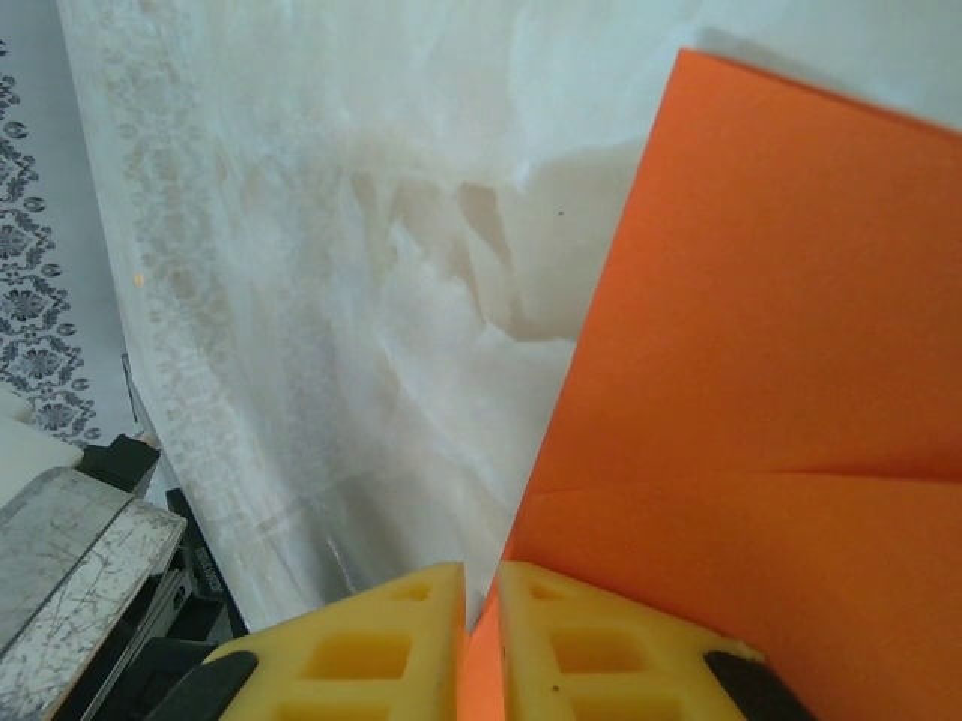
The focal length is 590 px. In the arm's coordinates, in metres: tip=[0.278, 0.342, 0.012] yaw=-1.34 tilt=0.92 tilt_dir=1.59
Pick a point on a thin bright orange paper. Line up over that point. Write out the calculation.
Thin bright orange paper: at (749, 466)
Spot straight below the gripper: (521, 571)
Gap right in the picture ≈ 0.037 m
Gap up in the picture ≈ 0.034 m
Picture right, in the arm's axes = (cos(yaw), sin(yaw)) = (cos(-1.34), sin(-1.34)) = (0.229, -0.973)
Picture up, in the arm's axes = (-sin(yaw), cos(yaw)) = (0.973, 0.229)
Move = gap right * picture right + gap up * picture up = 0.037 * (0.229, -0.973) + 0.034 * (0.973, 0.229) = (0.042, -0.028) m
Target = tip + move = (0.278, 0.342) + (0.042, -0.028) = (0.320, 0.314) m
Length of the move = sqrt(0.042^2 + (-0.028)^2) = 0.050 m
Lined up before the move (within 0.02 m)? 0.050 >= 0.02, so no
